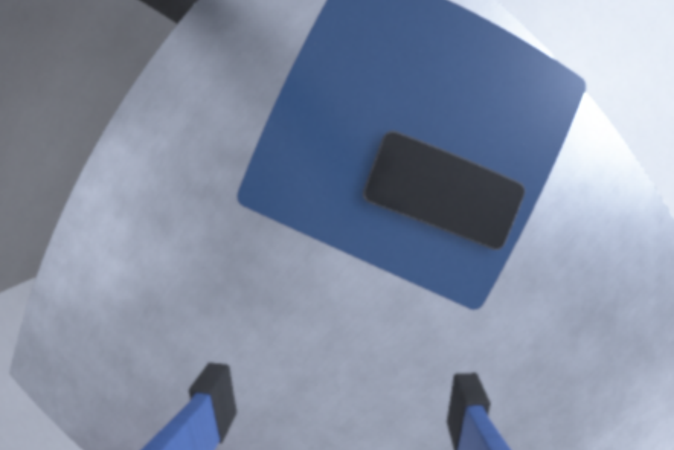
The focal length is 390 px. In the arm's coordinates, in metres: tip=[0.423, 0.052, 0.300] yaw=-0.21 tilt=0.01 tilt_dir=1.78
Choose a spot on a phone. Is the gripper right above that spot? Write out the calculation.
Phone: pixel (442, 189)
Going straight down, the gripper lands at: (360, 250)
Error right in the image ≈ 0.078 m
Error up in the image ≈ 0.066 m
Image right, in the arm's axes = (cos(yaw), sin(yaw)) = (cos(-0.21), sin(-0.21)) = (0.978, -0.208)
Image up, in the arm's axes = (-sin(yaw), cos(yaw)) = (0.208, 0.978)
Move = error right · image right + error up · image up = 0.078 · (0.978, -0.208) + 0.066 · (0.208, 0.978) = (0.090, 0.048) m
New position = tip + move = (0.423, 0.052) + (0.090, 0.048) = (0.513, 0.100) m
Length of the move = √(0.090² + 0.048²) = 0.102 m
Lined up (within 0.02 m)? 0.102 ≥ 0.02, so no
